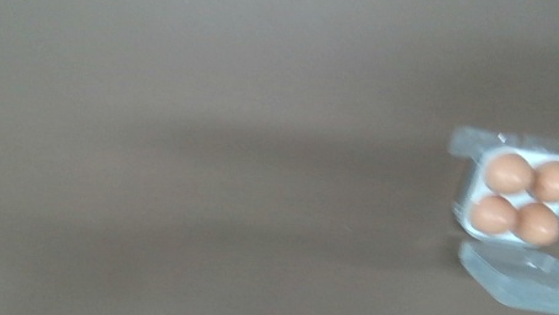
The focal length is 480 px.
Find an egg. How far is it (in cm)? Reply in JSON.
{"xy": [537, 222], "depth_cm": 47.3}
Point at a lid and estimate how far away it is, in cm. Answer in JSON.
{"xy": [521, 286], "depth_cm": 42.1}
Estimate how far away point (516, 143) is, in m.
0.486
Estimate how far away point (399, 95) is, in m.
0.479
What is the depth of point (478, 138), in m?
0.493
